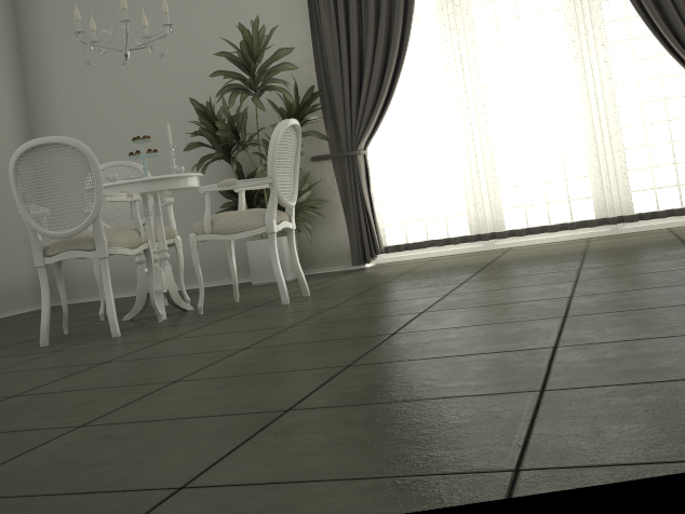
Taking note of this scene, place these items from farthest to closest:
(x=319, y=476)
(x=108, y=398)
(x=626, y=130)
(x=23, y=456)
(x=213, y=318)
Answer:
(x=626, y=130)
(x=213, y=318)
(x=108, y=398)
(x=23, y=456)
(x=319, y=476)

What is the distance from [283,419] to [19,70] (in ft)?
23.8

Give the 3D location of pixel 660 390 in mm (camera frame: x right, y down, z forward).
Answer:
(667, 277, 2069)

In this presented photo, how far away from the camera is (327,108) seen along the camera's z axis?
7.72 meters

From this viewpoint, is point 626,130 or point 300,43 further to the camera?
point 300,43

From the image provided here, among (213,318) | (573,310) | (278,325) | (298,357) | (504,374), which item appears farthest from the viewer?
(213,318)

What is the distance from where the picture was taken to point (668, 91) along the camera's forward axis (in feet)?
23.3

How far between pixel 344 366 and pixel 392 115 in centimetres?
497

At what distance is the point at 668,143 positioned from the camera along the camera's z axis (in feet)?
23.5

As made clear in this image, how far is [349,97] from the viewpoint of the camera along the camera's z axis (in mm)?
7577

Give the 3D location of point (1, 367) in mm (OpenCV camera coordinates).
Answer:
(-1507, 490, 4207)

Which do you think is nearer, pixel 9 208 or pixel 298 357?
pixel 298 357

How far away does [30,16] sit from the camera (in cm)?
858

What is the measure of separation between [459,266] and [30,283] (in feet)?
13.3

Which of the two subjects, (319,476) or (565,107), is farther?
(565,107)

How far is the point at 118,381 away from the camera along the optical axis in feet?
10.8

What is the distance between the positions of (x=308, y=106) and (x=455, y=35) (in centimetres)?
130

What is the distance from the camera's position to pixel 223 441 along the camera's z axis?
2.14 meters

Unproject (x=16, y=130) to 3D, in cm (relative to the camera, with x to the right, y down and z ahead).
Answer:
(-296, -115, 848)

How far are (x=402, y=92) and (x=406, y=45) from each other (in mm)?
405

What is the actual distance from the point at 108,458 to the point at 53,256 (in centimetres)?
300

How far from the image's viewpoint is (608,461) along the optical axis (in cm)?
161

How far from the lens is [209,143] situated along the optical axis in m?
8.21
